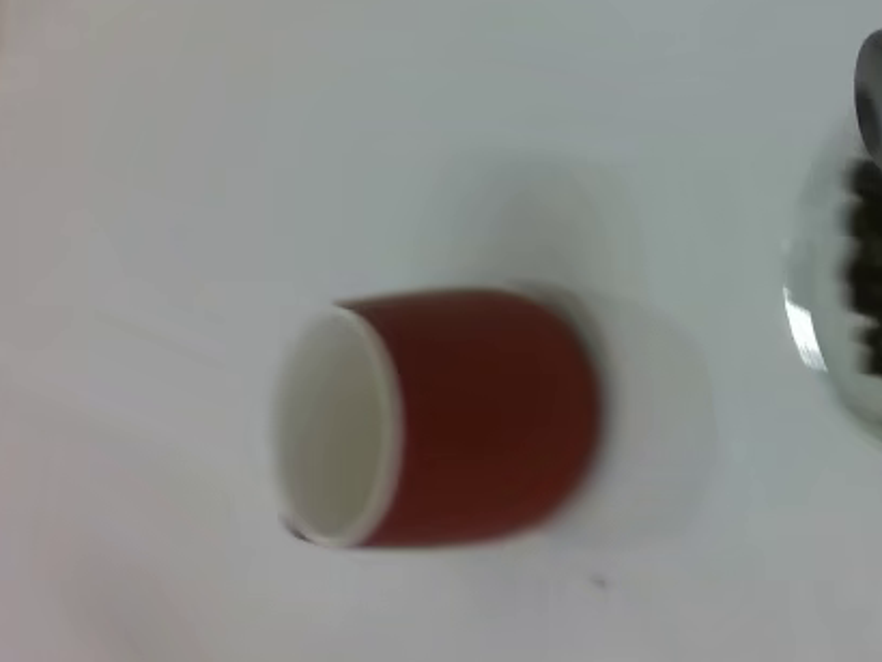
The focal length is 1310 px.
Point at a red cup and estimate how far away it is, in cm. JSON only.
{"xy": [435, 411], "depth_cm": 40.7}
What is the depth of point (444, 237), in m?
0.535
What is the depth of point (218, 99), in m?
0.677
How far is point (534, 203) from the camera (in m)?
0.494
